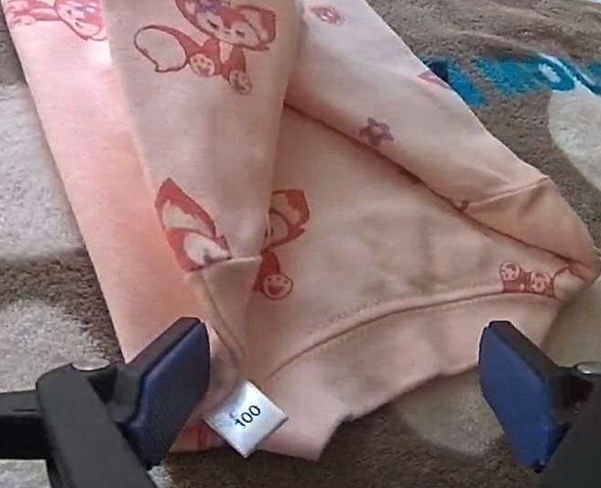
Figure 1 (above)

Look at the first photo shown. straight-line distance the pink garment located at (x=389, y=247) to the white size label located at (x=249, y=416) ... 76 millimetres
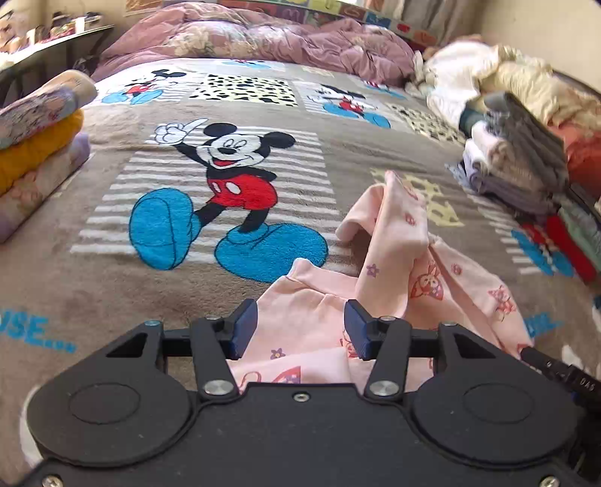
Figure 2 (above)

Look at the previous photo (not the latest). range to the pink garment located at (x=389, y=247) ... 205 millimetres
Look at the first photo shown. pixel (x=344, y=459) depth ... 162 millimetres
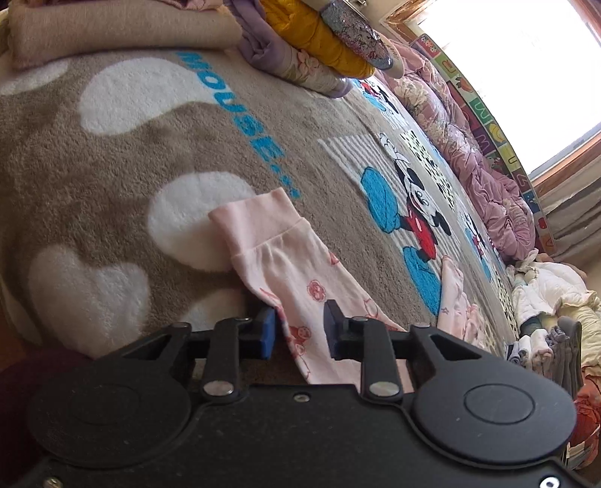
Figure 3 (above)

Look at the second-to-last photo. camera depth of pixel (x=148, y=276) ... 225 millimetres
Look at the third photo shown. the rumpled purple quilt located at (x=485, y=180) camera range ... 1315 millimetres
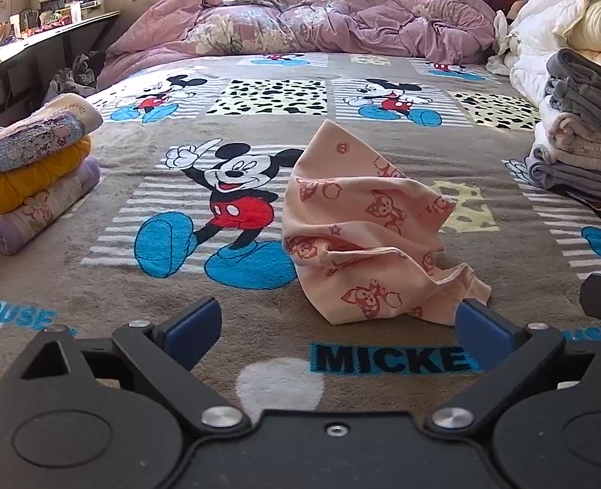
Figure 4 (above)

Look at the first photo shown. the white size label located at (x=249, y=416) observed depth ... 152 millimetres
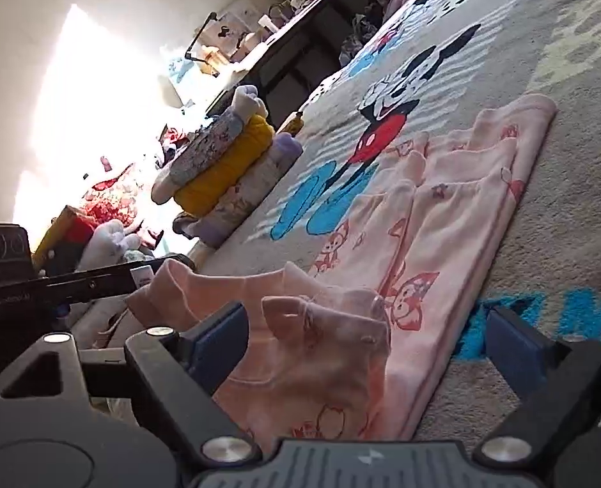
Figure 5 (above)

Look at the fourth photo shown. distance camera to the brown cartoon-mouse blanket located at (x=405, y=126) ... 746 millimetres
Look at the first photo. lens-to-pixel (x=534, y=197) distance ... 225 millimetres
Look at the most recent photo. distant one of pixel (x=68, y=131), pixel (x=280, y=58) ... pixel (x=280, y=58)
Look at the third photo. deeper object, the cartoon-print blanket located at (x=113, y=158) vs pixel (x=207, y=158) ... pixel (x=207, y=158)
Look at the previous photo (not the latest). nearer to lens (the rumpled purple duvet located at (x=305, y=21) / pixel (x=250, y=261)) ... pixel (x=250, y=261)
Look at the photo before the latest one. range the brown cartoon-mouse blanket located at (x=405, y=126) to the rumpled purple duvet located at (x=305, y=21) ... 898 millimetres
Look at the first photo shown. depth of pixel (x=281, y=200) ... 205 millimetres
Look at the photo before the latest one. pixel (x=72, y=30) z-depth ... 1348 millimetres
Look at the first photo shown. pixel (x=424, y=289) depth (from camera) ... 200 millimetres
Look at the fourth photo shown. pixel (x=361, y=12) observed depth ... 1406 millimetres
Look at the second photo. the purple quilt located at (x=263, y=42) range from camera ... 1072 millimetres
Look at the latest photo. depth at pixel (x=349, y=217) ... 372 millimetres
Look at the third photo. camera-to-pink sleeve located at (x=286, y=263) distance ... 168 millimetres
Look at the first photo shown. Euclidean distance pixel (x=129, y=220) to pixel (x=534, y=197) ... 134 millimetres
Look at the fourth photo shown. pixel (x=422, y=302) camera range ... 350 millimetres
